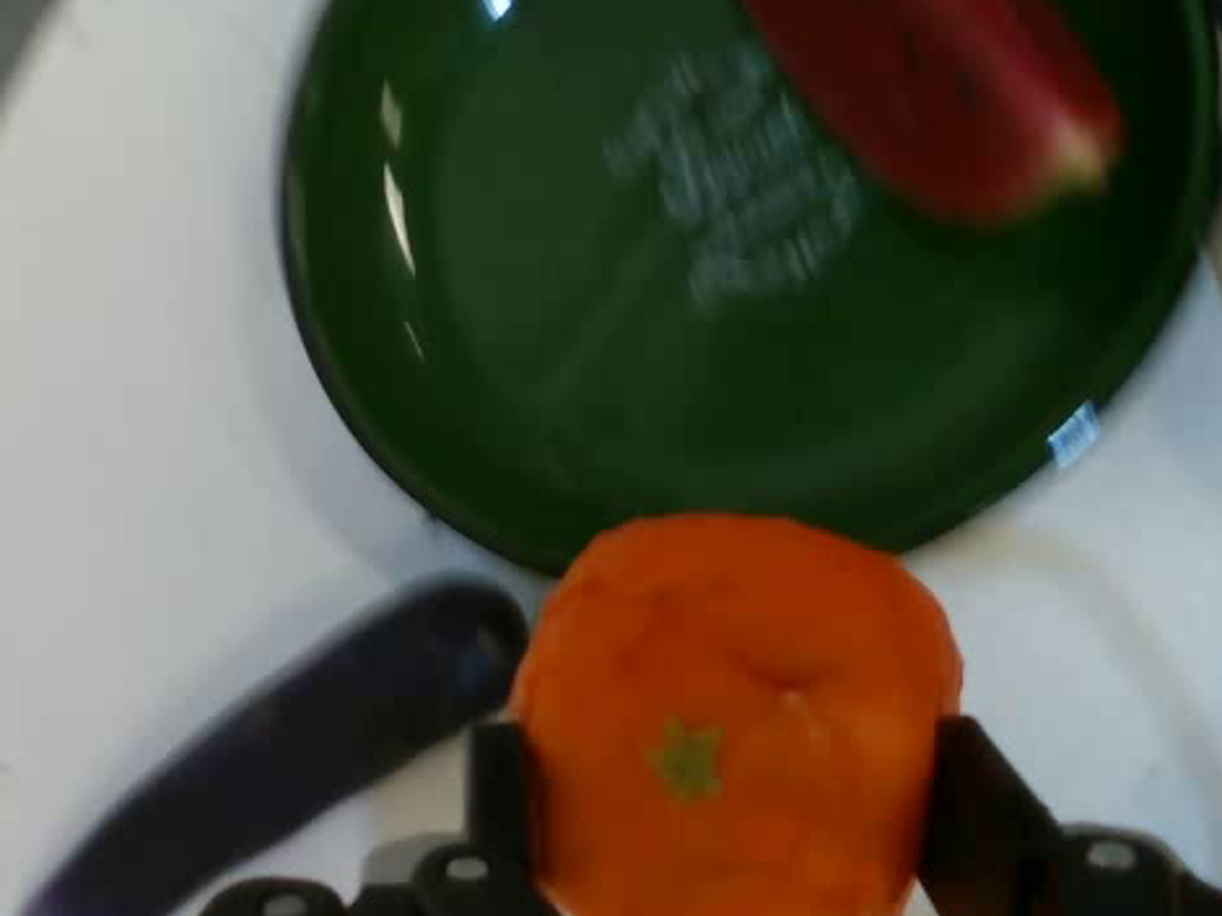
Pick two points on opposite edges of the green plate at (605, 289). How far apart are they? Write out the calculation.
Physical size ≈ 20.8 cm
Opposite edges: (286, 240), (1202, 240)
Size in the image = 1202 − 286 = 916 px
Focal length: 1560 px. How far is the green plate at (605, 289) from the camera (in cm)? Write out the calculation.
Distance from the camera = focal length × physical size / size in the image = 1560 × 20.8 / 916 = 35.4 cm
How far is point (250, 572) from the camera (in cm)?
41.7
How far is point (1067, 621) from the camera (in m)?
0.354
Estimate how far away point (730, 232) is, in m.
0.380
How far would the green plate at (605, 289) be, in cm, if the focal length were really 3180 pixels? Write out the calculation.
Distance from the camera = focal length × physical size / size in the image = 3180 × 20.8 / 916 = 72.2 cm
